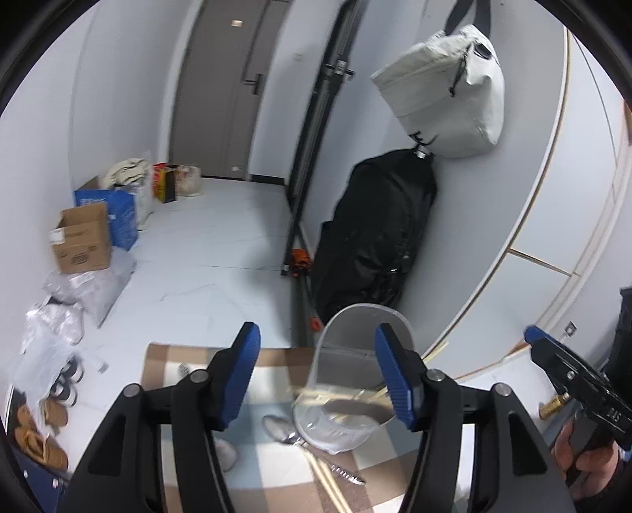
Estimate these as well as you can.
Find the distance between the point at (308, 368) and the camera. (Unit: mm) Approx. 363mm.
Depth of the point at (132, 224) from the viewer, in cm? Approx. 100.2cm.
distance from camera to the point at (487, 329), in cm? Approx. 51.8cm.
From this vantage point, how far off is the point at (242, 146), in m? Approx. 2.032m.
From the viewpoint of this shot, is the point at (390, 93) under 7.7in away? No.
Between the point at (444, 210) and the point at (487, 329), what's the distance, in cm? Approx. 35.2cm.
